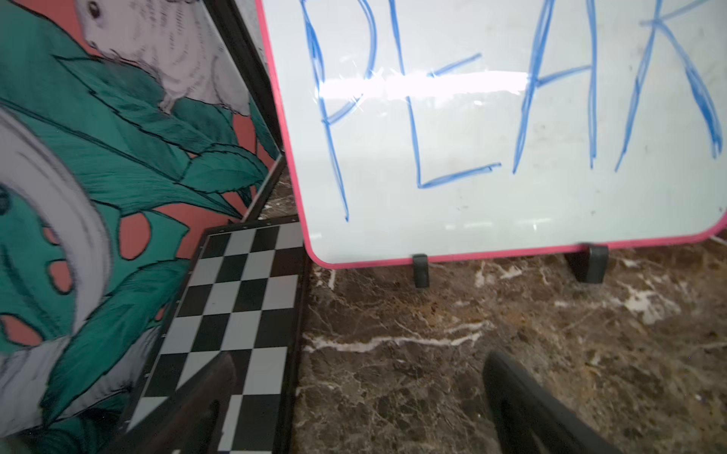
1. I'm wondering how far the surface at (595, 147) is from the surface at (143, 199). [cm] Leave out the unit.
43.1
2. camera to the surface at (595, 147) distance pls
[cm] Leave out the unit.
19.7
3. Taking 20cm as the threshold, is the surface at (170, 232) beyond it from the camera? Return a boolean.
True
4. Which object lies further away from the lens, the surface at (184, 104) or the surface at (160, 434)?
surface at (184, 104)
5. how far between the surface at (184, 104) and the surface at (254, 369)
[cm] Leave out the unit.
30.9
